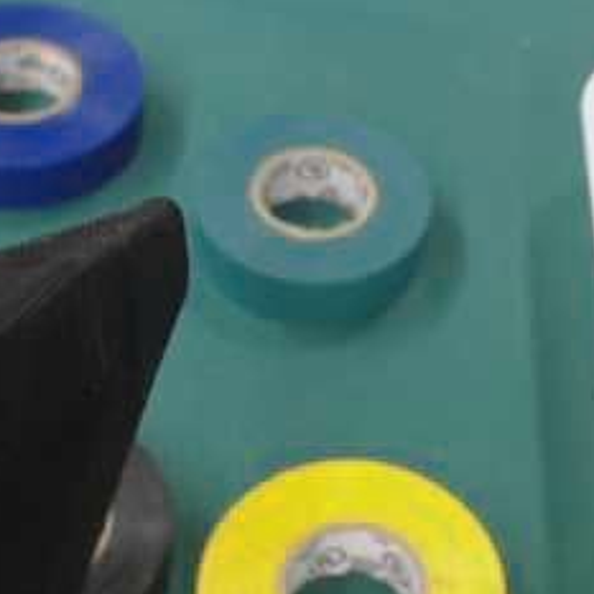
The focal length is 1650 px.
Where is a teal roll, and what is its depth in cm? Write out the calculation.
Pixel: (317, 205)
Edges: (200, 219), (429, 219)
Apparent size = 429 - 200 = 229 px
Physical size ≈ 6.7 cm
Depth = focal length * physical size / apparent size = 1650 * 6.7 / 229 = 48.3 cm
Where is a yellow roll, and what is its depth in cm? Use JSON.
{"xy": [327, 518], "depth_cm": 41.0}
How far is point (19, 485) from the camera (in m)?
0.13
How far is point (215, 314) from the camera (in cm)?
47.3
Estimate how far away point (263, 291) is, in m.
0.47
